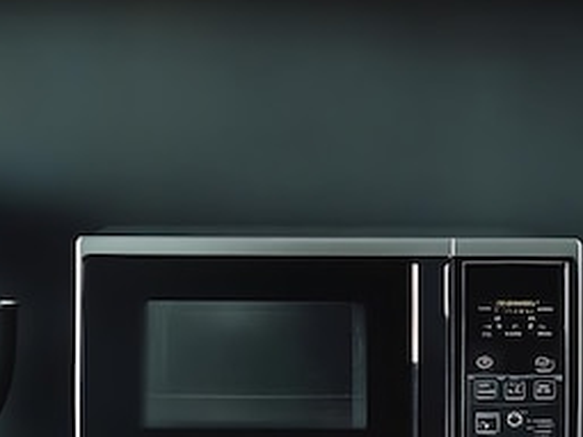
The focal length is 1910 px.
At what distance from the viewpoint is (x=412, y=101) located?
2.47m

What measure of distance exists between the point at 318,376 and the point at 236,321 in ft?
0.37

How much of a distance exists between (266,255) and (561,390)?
361 mm

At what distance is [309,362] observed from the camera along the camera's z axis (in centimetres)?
216

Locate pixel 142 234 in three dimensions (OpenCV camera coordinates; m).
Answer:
(-0.17, 0.02, 2.19)

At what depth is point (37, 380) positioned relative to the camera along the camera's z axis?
2.46m

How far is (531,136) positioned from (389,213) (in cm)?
21

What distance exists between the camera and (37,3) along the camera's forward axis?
8.09 ft

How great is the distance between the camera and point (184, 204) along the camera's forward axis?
247 cm

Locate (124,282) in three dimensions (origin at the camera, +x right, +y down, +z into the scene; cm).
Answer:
(-19, 7, 213)

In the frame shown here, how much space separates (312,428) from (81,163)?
21.1 inches

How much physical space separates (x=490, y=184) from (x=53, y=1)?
0.61 metres

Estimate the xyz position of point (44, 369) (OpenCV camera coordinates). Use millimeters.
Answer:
(-318, 194, 2460)

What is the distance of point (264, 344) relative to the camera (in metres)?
2.16

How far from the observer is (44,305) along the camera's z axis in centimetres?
246

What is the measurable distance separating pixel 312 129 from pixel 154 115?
8.0 inches

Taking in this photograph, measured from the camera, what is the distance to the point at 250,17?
2.47m

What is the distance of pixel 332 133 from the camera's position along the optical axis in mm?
2468
